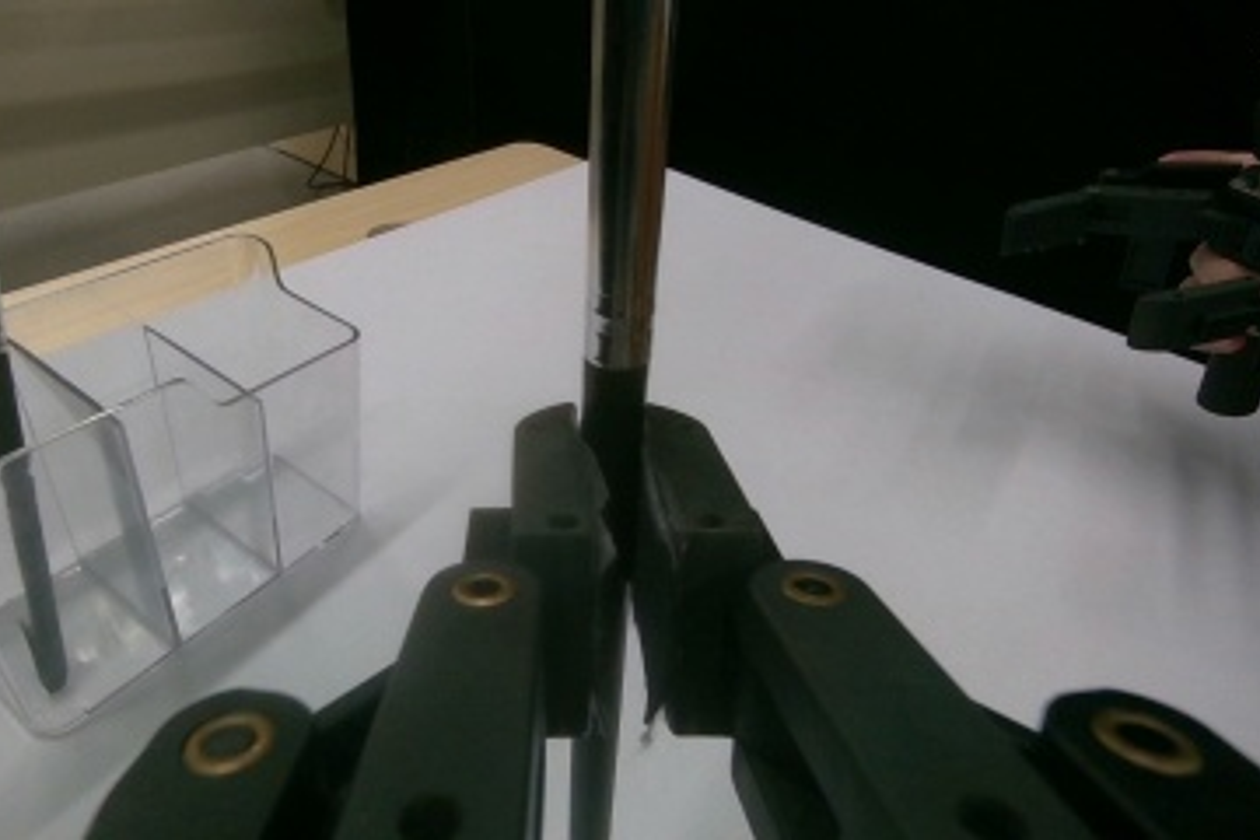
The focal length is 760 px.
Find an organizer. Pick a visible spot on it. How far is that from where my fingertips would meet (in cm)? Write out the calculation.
Where the fingertips would meet: at (598, 469), depth ≈ 11.4 cm
Organizer: at (173, 488), depth ≈ 20.9 cm
Forward = object depth − fingertip depth = 20.9 − 11.4 = 9.5 cm
Right of the fingertips ≈ -10.9 cm
Down from the fingertips ≈ 1.2 cm
Total distance = √(forward² + right² + down²) = √(9.5² + (-10.9)² + 1.2²) = 14.5 cm
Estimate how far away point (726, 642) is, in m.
0.079
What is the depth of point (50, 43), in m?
1.250
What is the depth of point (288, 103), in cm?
170.7
